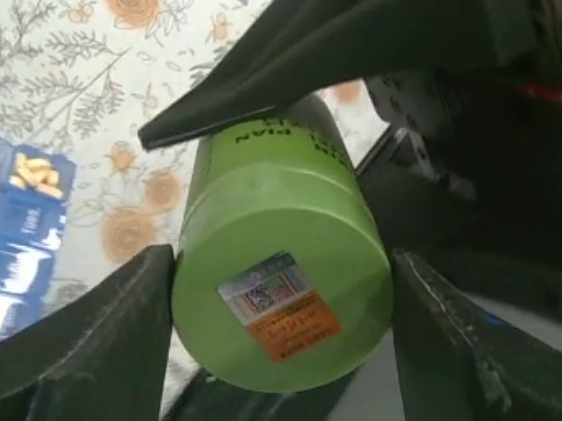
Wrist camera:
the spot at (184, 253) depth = 0.14 m
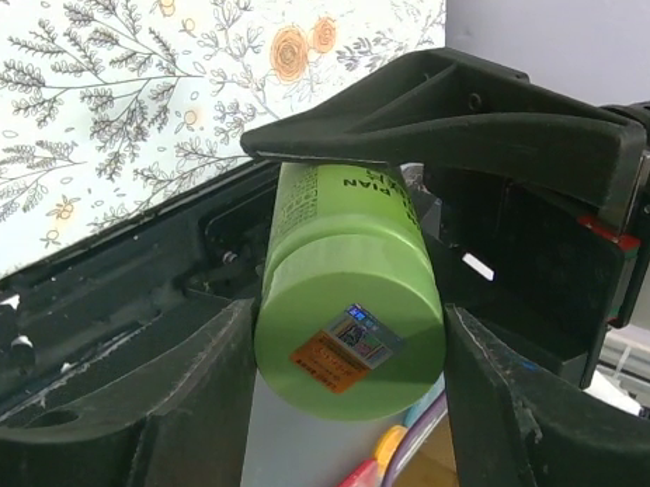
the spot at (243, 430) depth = 0.13 m
